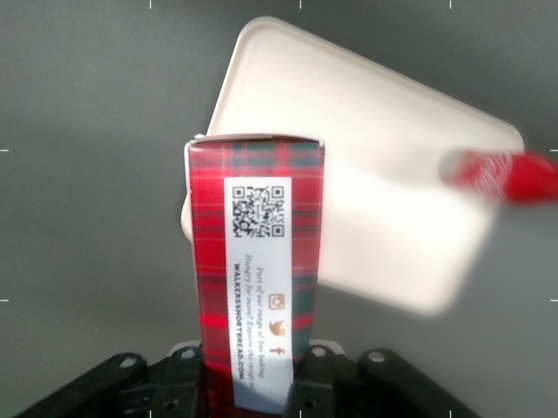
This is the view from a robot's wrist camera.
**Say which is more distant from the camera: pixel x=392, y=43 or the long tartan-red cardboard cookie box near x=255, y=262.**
Pixel x=392, y=43.

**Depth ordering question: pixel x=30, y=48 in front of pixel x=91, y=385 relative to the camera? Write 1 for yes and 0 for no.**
0

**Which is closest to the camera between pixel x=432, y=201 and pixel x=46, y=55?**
Pixel x=46, y=55.

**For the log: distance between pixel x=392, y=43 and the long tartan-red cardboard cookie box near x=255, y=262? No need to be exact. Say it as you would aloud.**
Three hundred seventy-eight millimetres.

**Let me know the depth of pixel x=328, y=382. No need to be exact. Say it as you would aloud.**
Ninety-five millimetres.

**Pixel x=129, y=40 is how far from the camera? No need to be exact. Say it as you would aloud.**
Three hundred sixty-one millimetres.

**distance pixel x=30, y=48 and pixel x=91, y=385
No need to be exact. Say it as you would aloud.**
Three hundred ninety-eight millimetres.

